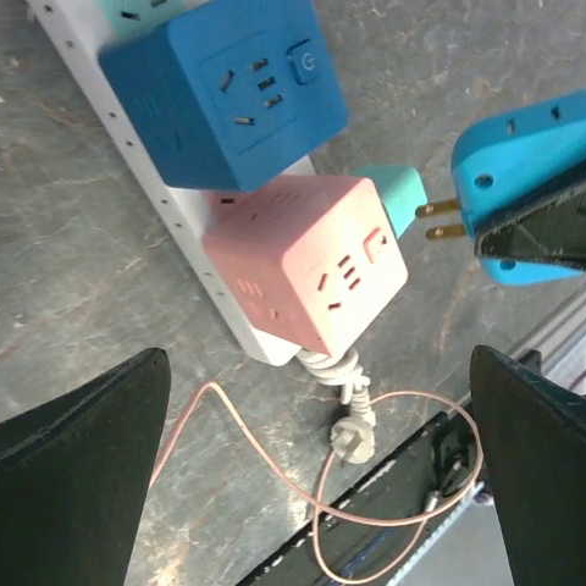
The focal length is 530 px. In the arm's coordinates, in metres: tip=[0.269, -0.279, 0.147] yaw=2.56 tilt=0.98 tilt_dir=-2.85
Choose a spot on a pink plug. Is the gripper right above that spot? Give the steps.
Pink plug: at (303, 253)
Where the gripper would land: (113, 295)
Offset right in the picture ≈ 0.040 m
Offset up in the picture ≈ 0.024 m
Picture right, in the arm's axes = (cos(yaw), sin(yaw)) = (cos(2.56), sin(2.56)) = (-0.836, 0.549)
Picture up, in the arm's axes = (-sin(yaw), cos(yaw)) = (-0.549, -0.836)
Move = offset right · picture right + offset up · picture up = 0.040 · (-0.836, 0.549) + 0.024 · (-0.549, -0.836) = (-0.047, 0.002) m
Goal = tip + move = (0.269, -0.279) + (-0.047, 0.002) = (0.222, -0.277) m
Distance to move = √((-0.047)² + 0.002²) = 0.047 m
Lined up (within 0.02 m)? 0.047 ≥ 0.02, so no
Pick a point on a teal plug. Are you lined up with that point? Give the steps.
Teal plug: at (397, 177)
Where the gripper would land: (113, 295)
Offset right in the picture ≈ 0.117 m
Offset up in the picture ≈ 0.054 m
Picture right, in the arm's axes = (cos(yaw), sin(yaw)) = (cos(2.56), sin(2.56)) = (-0.836, 0.549)
Picture up, in the arm's axes = (-sin(yaw), cos(yaw)) = (-0.549, -0.836)
Move = offset right · picture right + offset up · picture up = 0.117 · (-0.836, 0.549) + 0.054 · (-0.549, -0.836) = (-0.127, 0.019) m
Goal = tip + move = (0.269, -0.279) + (-0.127, 0.019) = (0.142, -0.260) m
Distance to move = √((-0.127)² + 0.019²) = 0.128 m
Lined up (within 0.02 m)? 0.128 ≥ 0.02, so no
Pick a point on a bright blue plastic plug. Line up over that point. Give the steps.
Bright blue plastic plug: at (224, 82)
Where the gripper would land: (113, 295)
Offset right in the picture ≈ 0.004 m
Offset up in the picture ≈ 0.082 m
Picture right, in the arm's axes = (cos(yaw), sin(yaw)) = (cos(2.56), sin(2.56)) = (-0.836, 0.549)
Picture up, in the arm's axes = (-sin(yaw), cos(yaw)) = (-0.549, -0.836)
Move = offset right · picture right + offset up · picture up = 0.004 · (-0.836, 0.549) + 0.082 · (-0.549, -0.836) = (-0.048, -0.066) m
Goal = tip + move = (0.269, -0.279) + (-0.048, -0.066) = (0.221, -0.345) m
Distance to move = √((-0.048)² + (-0.066)²) = 0.082 m
Lined up to begin with (within 0.02 m)? 0.082 ≥ 0.02, so no
